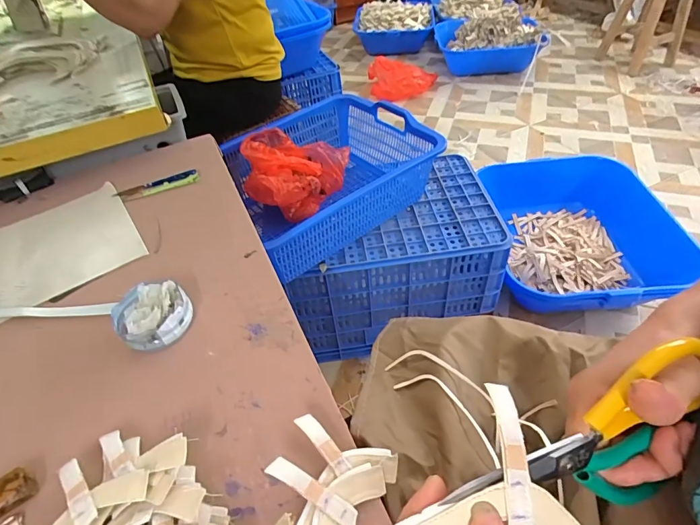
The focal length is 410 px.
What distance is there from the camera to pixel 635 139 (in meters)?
1.789

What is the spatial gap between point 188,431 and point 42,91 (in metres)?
0.620

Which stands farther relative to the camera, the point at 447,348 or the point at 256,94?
the point at 256,94

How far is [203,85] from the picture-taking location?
3.144 feet

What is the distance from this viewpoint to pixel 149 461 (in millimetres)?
295

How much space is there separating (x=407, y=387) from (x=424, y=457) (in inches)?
3.55

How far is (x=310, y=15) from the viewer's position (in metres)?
1.533

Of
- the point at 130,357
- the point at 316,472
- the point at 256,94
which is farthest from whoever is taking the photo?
the point at 256,94

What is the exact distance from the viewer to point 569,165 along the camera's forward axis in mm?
1392

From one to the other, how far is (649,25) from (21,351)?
2.841 m

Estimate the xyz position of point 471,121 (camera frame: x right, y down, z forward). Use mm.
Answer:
(597, -693, 2002)

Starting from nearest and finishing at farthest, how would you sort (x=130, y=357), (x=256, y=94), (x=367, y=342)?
(x=130, y=357), (x=256, y=94), (x=367, y=342)

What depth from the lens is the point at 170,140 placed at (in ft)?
2.226

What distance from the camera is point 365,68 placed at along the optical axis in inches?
100.85

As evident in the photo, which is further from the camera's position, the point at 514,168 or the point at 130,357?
the point at 514,168

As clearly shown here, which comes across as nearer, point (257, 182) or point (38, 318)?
point (38, 318)

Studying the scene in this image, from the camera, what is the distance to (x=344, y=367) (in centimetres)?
115.5

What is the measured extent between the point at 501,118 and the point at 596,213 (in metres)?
0.836

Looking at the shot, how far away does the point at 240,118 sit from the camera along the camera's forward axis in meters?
1.039

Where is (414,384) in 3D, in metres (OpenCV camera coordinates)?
(0.071, 0.135, 0.450)

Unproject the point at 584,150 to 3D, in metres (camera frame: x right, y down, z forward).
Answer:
(1.012, -0.484, 1.758)

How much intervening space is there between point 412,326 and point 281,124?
0.729m

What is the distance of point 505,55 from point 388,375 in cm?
225.7
